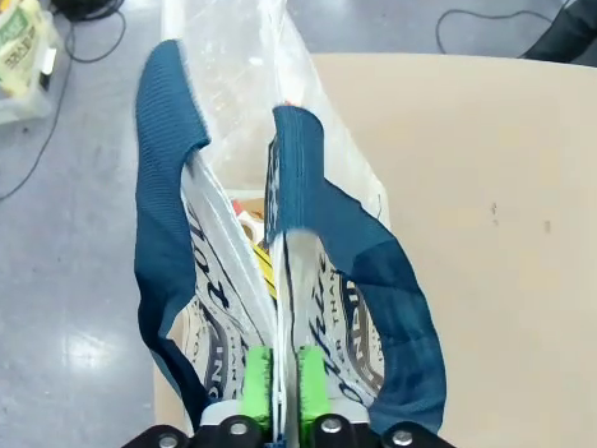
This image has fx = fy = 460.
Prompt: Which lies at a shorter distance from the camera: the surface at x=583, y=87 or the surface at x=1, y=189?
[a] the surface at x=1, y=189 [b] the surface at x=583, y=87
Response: [b]

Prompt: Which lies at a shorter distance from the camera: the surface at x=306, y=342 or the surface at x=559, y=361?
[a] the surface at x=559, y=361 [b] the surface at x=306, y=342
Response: [b]

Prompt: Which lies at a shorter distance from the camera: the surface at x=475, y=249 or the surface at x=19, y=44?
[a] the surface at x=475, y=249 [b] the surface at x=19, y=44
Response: [a]

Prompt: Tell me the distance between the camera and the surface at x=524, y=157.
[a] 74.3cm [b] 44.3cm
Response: [b]

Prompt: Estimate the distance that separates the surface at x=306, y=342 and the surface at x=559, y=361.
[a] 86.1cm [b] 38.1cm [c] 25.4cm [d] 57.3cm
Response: [b]

